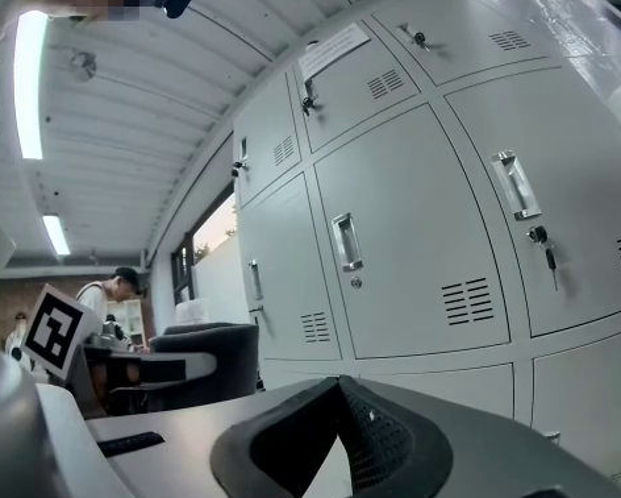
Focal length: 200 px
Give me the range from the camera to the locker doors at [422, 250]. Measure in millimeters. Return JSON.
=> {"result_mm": 276}
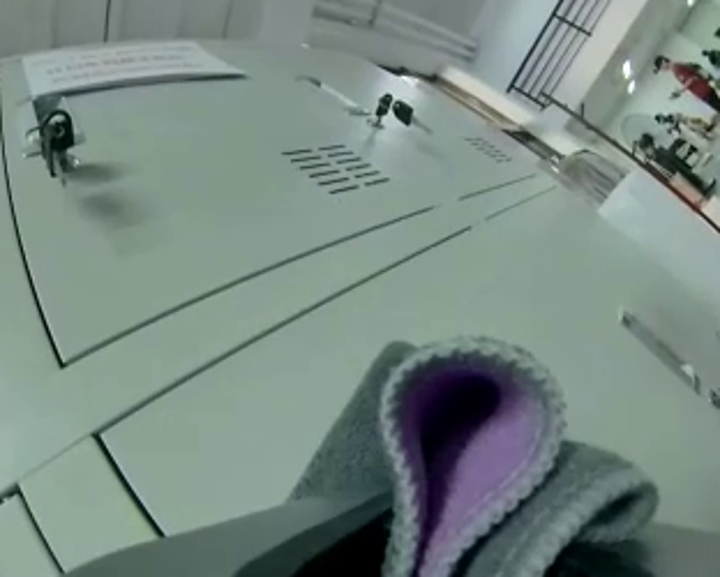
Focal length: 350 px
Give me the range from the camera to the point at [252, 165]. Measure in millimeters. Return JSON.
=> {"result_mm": 232}
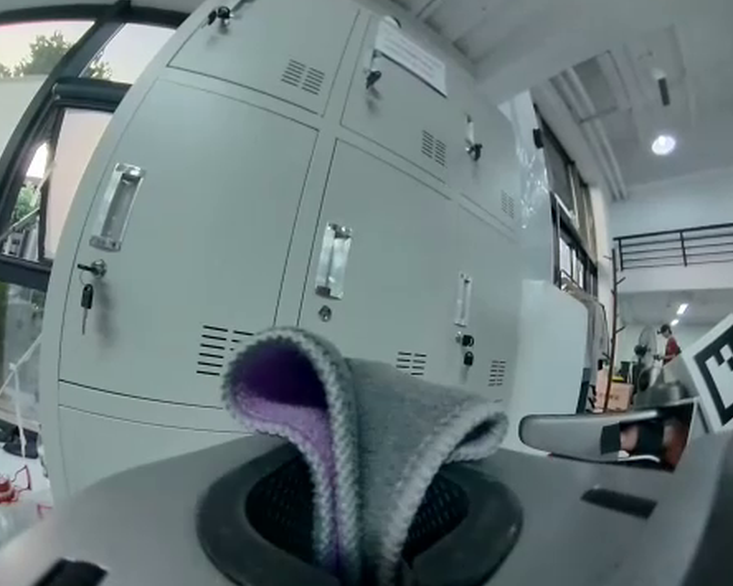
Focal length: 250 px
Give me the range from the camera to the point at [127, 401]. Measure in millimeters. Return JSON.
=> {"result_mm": 201}
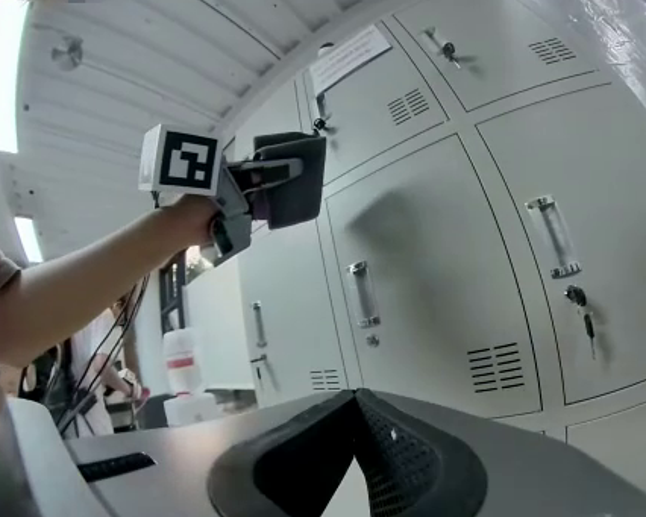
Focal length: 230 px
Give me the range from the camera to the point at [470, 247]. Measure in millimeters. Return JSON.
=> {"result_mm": 271}
